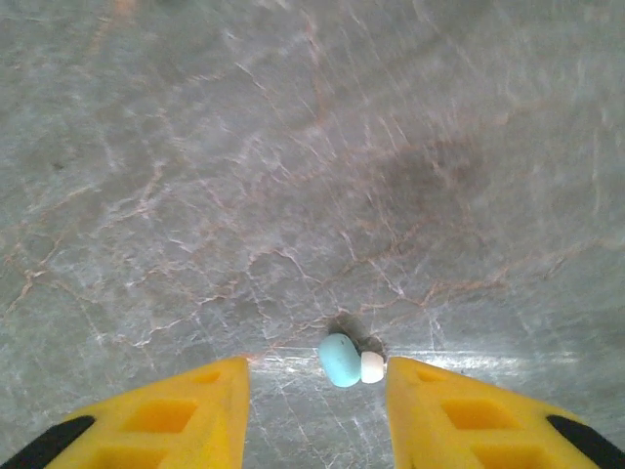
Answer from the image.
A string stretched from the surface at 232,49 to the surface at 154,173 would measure 65mm.
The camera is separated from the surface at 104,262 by 190mm.
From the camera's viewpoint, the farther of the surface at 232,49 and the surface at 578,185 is the surface at 232,49.
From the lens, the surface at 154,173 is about 173mm away.
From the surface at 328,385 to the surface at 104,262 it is 125mm.
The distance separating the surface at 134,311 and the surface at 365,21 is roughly 168mm.
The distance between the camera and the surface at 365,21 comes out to 137mm.
